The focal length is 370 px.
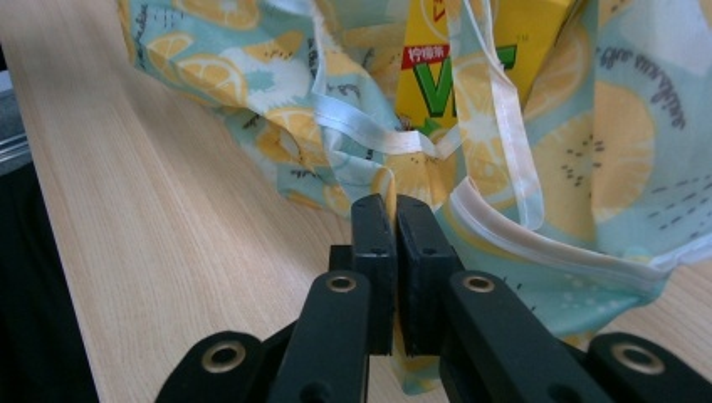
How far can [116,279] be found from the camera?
17.7 centimetres

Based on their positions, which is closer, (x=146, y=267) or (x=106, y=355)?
(x=106, y=355)

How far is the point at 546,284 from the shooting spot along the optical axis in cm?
9.8

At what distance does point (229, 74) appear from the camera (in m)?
0.165

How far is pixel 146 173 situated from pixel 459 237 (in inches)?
7.72

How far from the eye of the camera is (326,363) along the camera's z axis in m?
0.051

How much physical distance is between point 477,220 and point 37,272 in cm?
33.2

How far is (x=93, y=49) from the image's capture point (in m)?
0.297

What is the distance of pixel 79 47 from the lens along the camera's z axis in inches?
11.71

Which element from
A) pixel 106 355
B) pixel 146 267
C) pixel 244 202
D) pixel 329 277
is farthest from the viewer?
pixel 244 202

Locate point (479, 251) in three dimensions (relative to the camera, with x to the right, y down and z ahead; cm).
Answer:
(3.3, 1.3, 9.8)

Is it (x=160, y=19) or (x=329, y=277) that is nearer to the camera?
(x=329, y=277)

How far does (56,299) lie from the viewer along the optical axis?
0.869 feet

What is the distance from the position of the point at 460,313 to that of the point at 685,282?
0.185 metres

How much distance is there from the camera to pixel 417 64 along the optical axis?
173 millimetres

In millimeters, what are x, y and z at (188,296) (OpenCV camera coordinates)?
(-79, 45, 173)

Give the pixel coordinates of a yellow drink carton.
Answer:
(429,81)

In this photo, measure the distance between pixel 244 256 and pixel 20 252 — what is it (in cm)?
22.9
